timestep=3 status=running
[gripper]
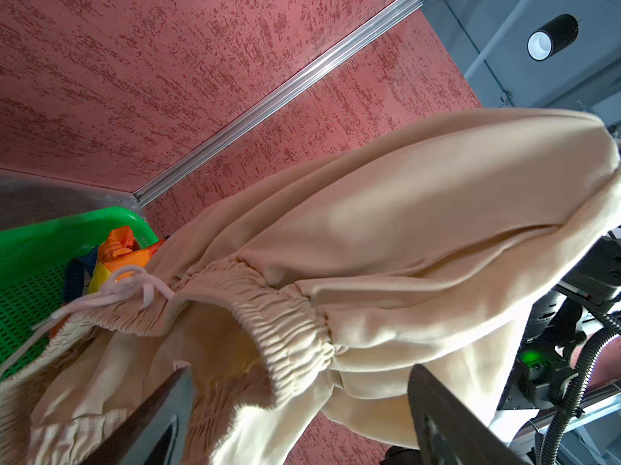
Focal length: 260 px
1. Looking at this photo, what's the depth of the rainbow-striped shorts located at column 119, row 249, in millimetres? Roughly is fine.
422
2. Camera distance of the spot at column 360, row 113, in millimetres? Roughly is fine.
729
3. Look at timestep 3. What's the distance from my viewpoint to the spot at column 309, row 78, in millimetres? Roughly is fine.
727
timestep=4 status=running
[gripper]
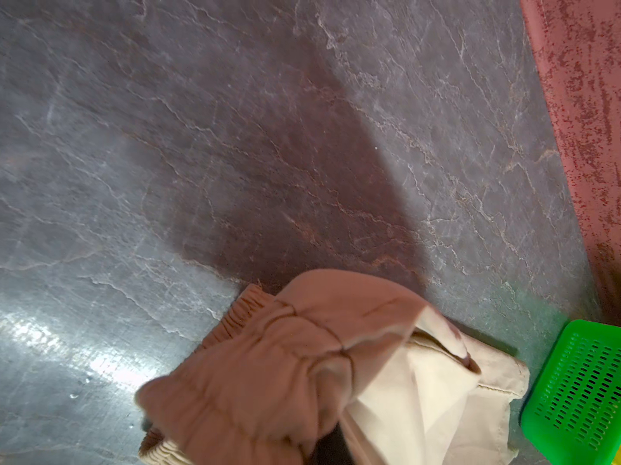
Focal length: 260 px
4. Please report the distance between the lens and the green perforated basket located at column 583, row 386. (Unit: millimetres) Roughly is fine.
408
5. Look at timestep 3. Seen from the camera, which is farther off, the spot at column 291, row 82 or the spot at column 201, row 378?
spot at column 291, row 82
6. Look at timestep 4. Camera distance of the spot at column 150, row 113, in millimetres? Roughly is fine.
139
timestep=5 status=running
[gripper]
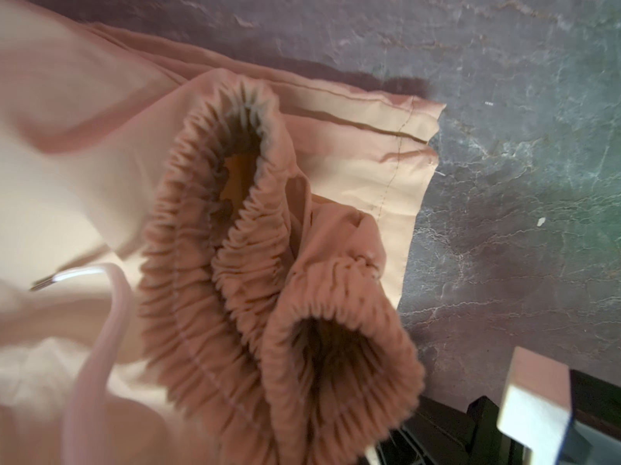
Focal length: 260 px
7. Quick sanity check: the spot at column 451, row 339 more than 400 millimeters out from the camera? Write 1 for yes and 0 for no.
0
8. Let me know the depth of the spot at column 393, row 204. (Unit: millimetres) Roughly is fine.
176
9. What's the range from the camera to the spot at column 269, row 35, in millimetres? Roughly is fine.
160
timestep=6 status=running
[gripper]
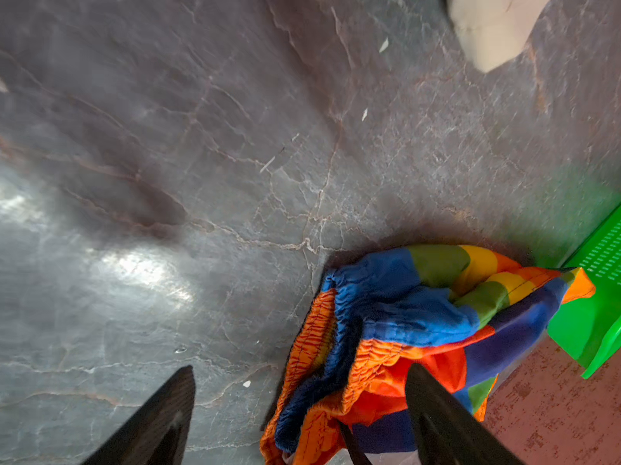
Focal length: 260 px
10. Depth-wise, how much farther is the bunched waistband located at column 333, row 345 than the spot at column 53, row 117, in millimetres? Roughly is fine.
98
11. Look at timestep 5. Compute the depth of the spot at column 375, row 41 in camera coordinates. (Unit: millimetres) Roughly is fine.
170
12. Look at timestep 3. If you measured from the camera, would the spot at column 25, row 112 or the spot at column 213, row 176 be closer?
spot at column 25, row 112
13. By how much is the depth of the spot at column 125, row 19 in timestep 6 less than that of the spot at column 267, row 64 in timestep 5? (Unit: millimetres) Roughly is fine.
84
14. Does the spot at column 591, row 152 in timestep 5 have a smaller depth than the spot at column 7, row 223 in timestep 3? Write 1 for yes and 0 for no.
1
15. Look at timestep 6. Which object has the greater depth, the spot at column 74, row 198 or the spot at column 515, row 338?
spot at column 515, row 338
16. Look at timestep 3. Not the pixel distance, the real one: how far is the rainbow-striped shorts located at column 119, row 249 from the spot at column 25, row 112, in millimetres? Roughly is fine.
247
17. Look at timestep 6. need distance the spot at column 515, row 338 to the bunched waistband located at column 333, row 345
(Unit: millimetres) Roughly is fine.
146
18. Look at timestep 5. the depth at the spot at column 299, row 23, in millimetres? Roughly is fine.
161
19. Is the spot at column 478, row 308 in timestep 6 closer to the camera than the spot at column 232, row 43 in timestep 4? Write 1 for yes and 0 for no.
0
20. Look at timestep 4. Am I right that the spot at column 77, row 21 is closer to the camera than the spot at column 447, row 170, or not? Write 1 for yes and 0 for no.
1
